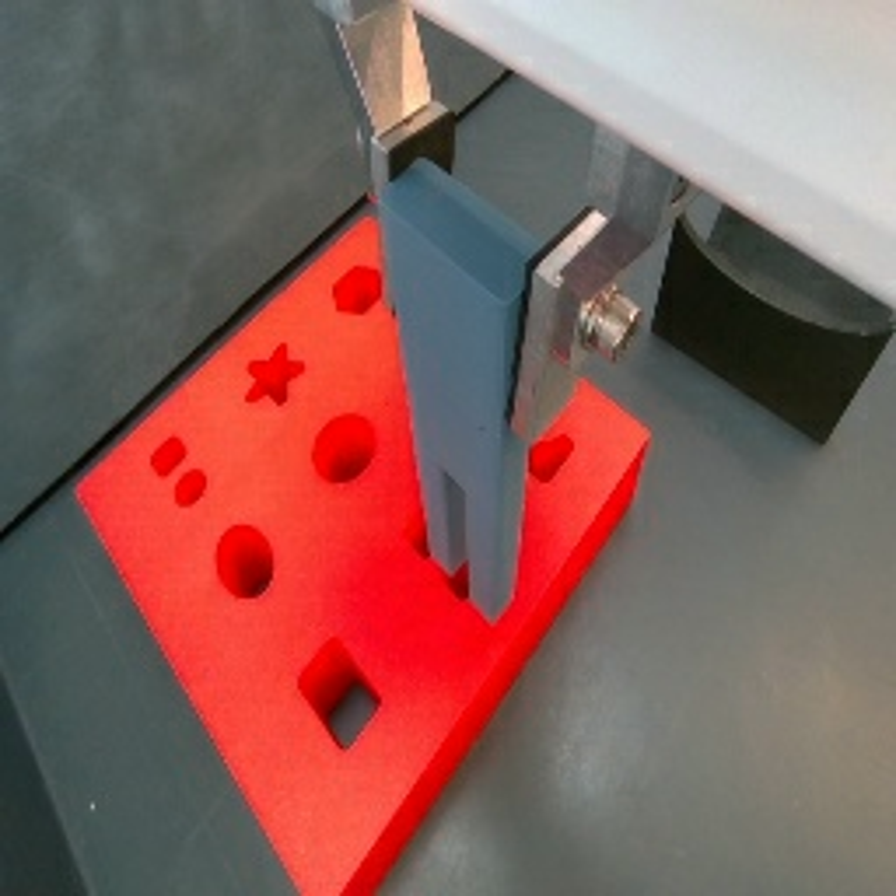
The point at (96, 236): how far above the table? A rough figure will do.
0.07 m
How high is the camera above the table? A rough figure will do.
0.29 m
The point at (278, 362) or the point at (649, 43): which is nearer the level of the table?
the point at (278, 362)
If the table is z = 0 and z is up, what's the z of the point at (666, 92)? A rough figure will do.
0.25 m
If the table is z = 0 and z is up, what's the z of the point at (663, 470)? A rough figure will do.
0.00 m
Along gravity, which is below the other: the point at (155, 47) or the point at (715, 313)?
the point at (715, 313)
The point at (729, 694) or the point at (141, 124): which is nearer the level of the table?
the point at (729, 694)
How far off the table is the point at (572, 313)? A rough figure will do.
0.21 m
